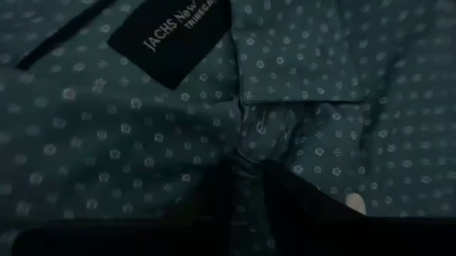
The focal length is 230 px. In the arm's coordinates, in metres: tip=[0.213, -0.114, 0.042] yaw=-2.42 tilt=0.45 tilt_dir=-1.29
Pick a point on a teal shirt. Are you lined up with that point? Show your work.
Teal shirt: at (258, 139)
Where the gripper would land: (251, 170)
Error right in the picture ≈ 0.001 m
Error up in the picture ≈ 0.015 m
Picture right, in the arm's axes = (cos(yaw), sin(yaw)) = (cos(-2.42), sin(-2.42)) = (-0.751, -0.661)
Picture up, in the arm's axes = (-sin(yaw), cos(yaw)) = (0.661, -0.751)
Move = error right × picture right + error up × picture up = 0.001 × (-0.751, -0.661) + 0.015 × (0.661, -0.751) = (0.009, -0.012) m
New position = tip + move = (0.213, -0.114) + (0.009, -0.012) = (0.222, -0.126) m
Length of the move = √(0.009² + (-0.012)²) = 0.015 m
Lined up (within 0.02 m)? 0.015 < 0.02, so yes
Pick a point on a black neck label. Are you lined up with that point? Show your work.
Black neck label: at (170, 36)
Where the gripper would land: (251, 170)
Error right in the picture ≈ -0.037 m
Error up in the picture ≈ 0.059 m
Picture right, in the arm's axes = (cos(yaw), sin(yaw)) = (cos(-2.42), sin(-2.42)) = (-0.751, -0.661)
Picture up, in the arm's axes = (-sin(yaw), cos(yaw)) = (0.661, -0.751)
Move = error right × picture right + error up × picture up = -0.037 × (-0.751, -0.661) + 0.059 × (0.661, -0.751) = (0.067, -0.020) m
New position = tip + move = (0.213, -0.114) + (0.067, -0.020) = (0.280, -0.134) m
Length of the move = √(0.067² + (-0.020)²) = 0.070 m
Lined up (within 0.02 m)? 0.070 ≥ 0.02, so no
